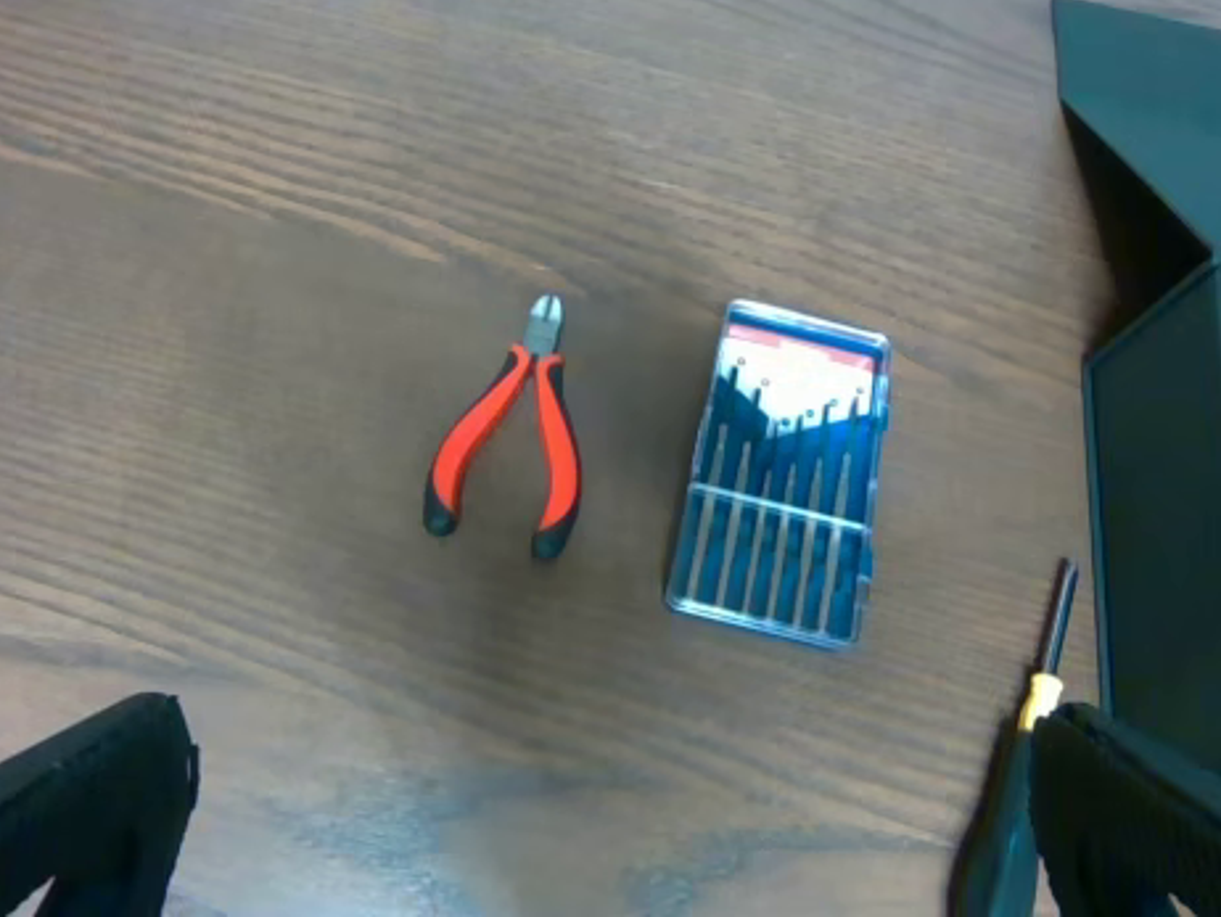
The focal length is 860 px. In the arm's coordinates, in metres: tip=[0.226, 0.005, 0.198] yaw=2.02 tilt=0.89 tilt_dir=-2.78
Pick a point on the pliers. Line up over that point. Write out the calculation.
Pliers: pixel (558, 453)
Going straight down, the gripper lands at: (536, 803)
Error right in the picture: about 0.002 m
Error up in the picture: about 0.123 m
Picture right, in the arm's axes = (cos(yaw), sin(yaw)) = (cos(2.02), sin(2.02)) = (-0.434, 0.901)
Picture up, in the arm's axes = (-sin(yaw), cos(yaw)) = (-0.901, -0.434)
Move = error right * picture right + error up * picture up = 0.002 * (-0.434, 0.901) + 0.123 * (-0.901, -0.434) = (-0.112, -0.052) m
Goal = tip + move = (0.226, 0.005) + (-0.112, -0.052) = (0.114, -0.047) m
Length of the move = sqrt((-0.112)^2 + (-0.052)^2) = 0.123 m
Lined up already (within 0.02 m)? 0.123 >= 0.02, so no
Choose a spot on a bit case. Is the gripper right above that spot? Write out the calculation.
Bit case: pixel (783, 474)
Going straight down, the gripper lands at: (536, 803)
Error right in the picture: about 0.089 m
Error up in the picture: about 0.119 m
Picture right, in the arm's axes = (cos(yaw), sin(yaw)) = (cos(2.02), sin(2.02)) = (-0.434, 0.901)
Picture up, in the arm's axes = (-sin(yaw), cos(yaw)) = (-0.901, -0.434)
Move = error right * picture right + error up * picture up = 0.089 * (-0.434, 0.901) + 0.119 * (-0.901, -0.434) = (-0.146, 0.029) m
Goal = tip + move = (0.226, 0.005) + (-0.146, 0.029) = (0.080, 0.034) m
Length of the move = sqrt((-0.146)^2 + 0.029^2) = 0.149 m
Lined up (within 0.02 m)? 0.149 >= 0.02, so no
